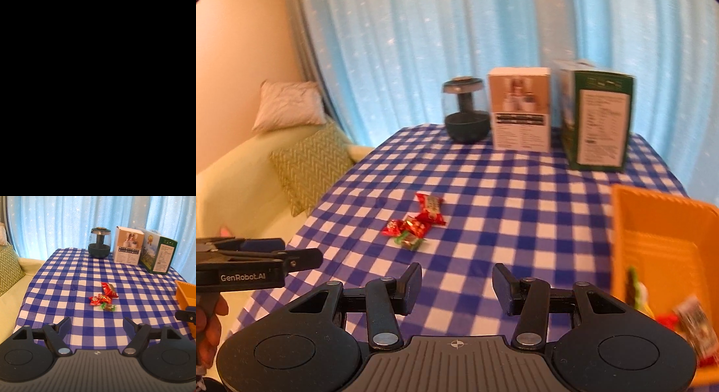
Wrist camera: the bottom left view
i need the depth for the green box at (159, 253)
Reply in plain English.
It's 45.7 cm away.
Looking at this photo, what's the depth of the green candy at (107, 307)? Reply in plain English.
The depth is 32.4 cm.
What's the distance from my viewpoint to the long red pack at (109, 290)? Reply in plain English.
It's 35.8 cm away.
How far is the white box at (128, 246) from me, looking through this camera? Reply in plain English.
I'd estimate 52.1 cm.
